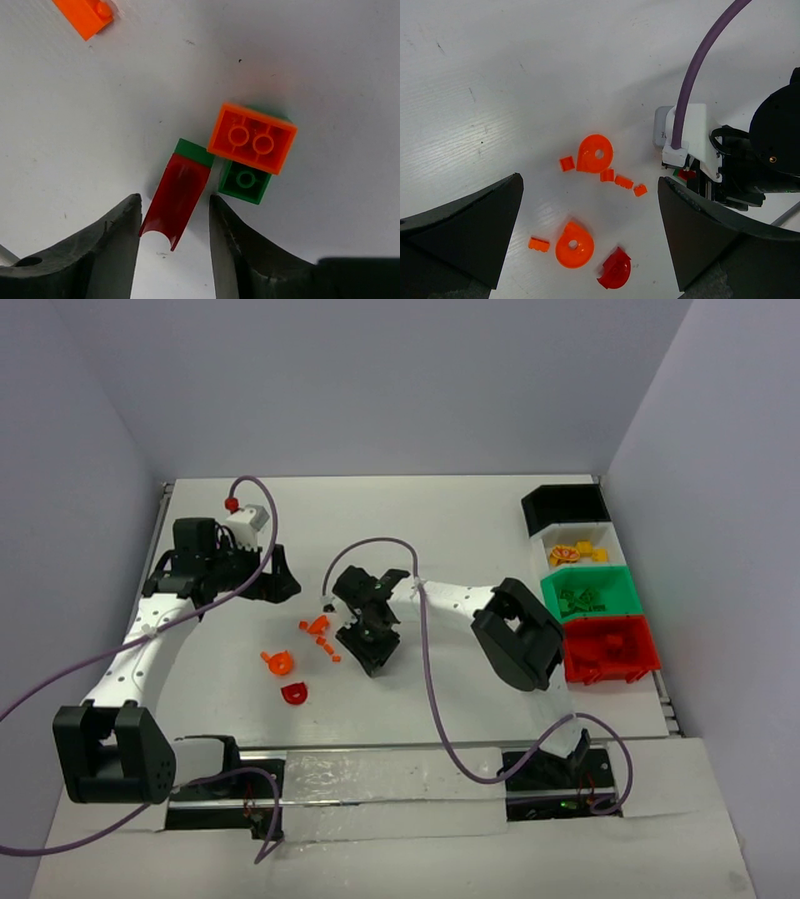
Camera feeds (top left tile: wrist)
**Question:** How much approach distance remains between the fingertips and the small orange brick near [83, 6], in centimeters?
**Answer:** 2 cm

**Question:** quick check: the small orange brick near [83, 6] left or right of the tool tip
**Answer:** left

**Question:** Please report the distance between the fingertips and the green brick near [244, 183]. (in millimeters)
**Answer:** 43 mm

